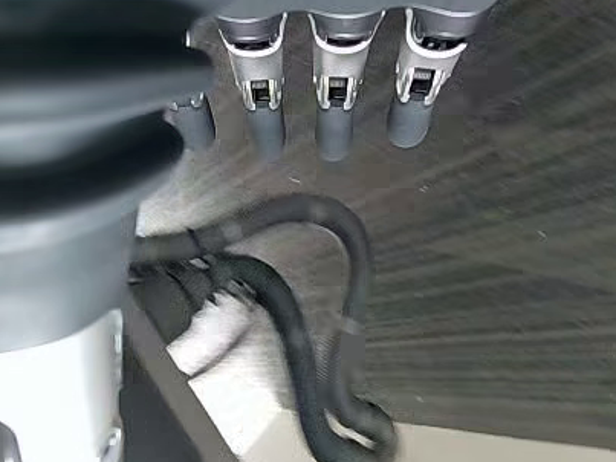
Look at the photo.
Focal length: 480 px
How far back from the lens is pixel (31,146) in mm?
About 44mm.
If I'm looking through this camera, how far away is pixel (87,381) in mm?
About 64mm.
Estimate the camera's range to pixel (566,55). Answer in mm.
About 562mm.
Is pixel (234,185) more remote from the camera than pixel (130,130)? (yes/no)
Yes.
